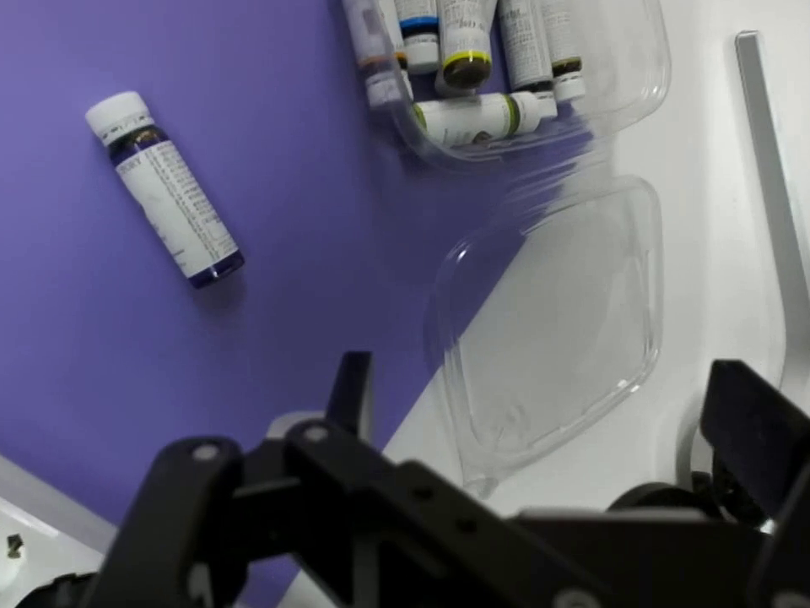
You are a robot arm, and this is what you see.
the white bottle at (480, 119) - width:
2.4cm.
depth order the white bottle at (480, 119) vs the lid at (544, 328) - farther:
The lid.
